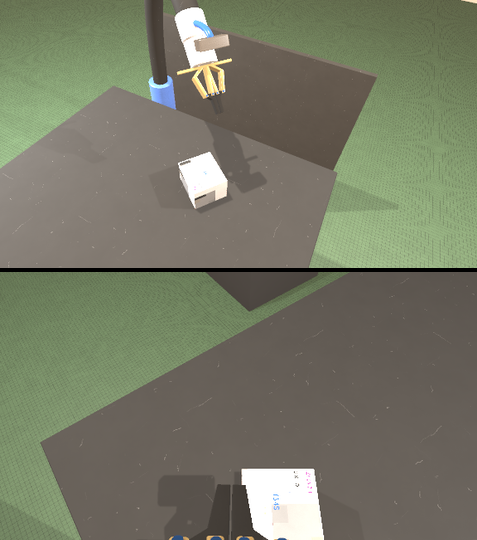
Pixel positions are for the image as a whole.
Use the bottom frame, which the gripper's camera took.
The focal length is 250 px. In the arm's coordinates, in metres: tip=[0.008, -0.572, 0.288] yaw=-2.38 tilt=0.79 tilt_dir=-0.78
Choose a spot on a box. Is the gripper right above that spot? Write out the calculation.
Box: at (287, 509)
Spot straight below the gripper: (235, 532)
Error right in the image ≈ 0.063 m
Error up in the image ≈ 0.021 m
Image right, in the arm's axes = (cos(yaw), sin(yaw)) = (cos(-2.38), sin(-2.38)) = (-0.724, -0.690)
Image up, in the arm's axes = (-sin(yaw), cos(yaw)) = (0.690, -0.724)
Move = error right * image right + error up * image up = 0.063 * (-0.724, -0.690) + 0.021 * (0.690, -0.724) = (-0.031, -0.059) m
New position = tip + move = (0.008, -0.572) + (-0.031, -0.059) = (-0.023, -0.631) m
Distance to move = sqrt((-0.031)^2 + (-0.059)^2) = 0.067 m
Lined up (within 0.02 m)? 0.067 >= 0.02, so no
